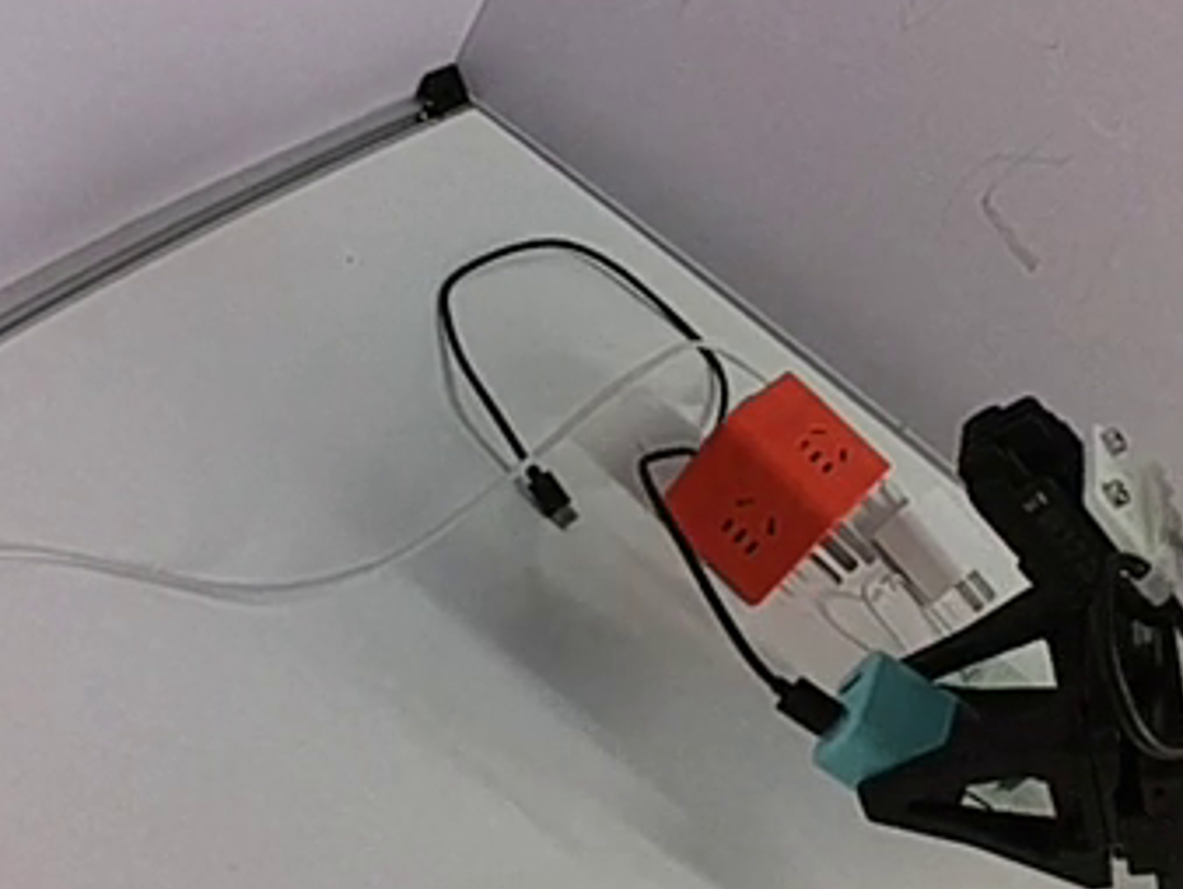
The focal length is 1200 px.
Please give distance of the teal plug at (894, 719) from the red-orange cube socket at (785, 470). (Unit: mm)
124 mm
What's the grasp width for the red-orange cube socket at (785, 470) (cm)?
8 cm
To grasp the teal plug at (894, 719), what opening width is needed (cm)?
3 cm
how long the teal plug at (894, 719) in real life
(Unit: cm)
4 cm
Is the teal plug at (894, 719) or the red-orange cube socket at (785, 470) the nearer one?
The teal plug
